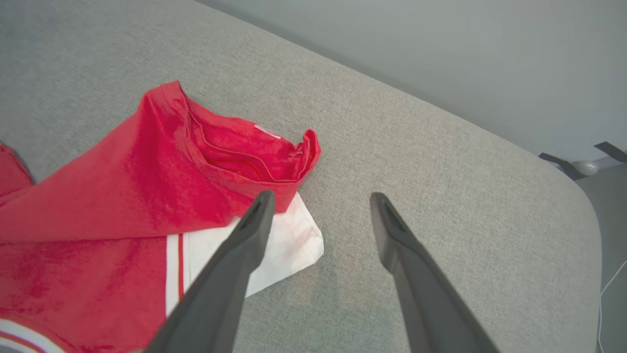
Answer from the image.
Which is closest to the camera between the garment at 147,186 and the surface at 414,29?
the garment at 147,186
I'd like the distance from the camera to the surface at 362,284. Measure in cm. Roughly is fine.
about 20cm
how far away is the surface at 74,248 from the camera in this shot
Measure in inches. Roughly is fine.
about 7in
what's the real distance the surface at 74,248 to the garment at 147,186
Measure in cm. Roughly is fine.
about 7cm
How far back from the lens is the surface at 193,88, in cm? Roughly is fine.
about 24cm
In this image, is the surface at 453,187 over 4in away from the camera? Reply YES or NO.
YES
